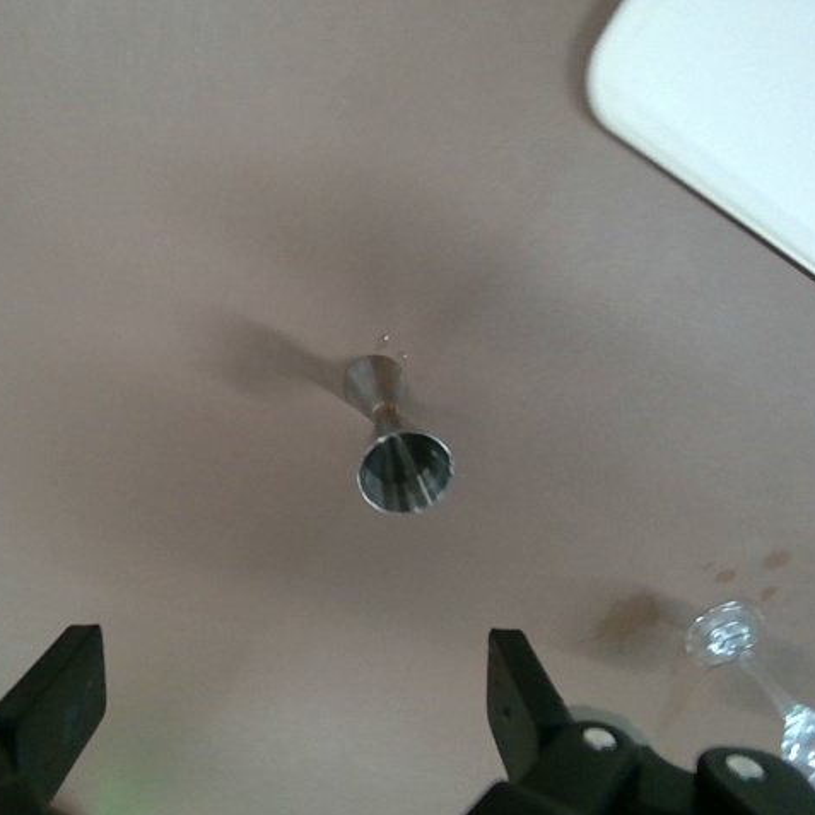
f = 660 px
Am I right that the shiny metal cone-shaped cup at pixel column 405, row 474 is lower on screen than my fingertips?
No.
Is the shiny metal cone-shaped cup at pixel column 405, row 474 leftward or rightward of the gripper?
To bring the tool in line with the shiny metal cone-shaped cup at pixel column 405, row 474, nudge it right.
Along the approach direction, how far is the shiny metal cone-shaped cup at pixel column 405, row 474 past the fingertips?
Along the tool axis, the shiny metal cone-shaped cup at pixel column 405, row 474 sits beyond the tool tip by 17.6 cm.
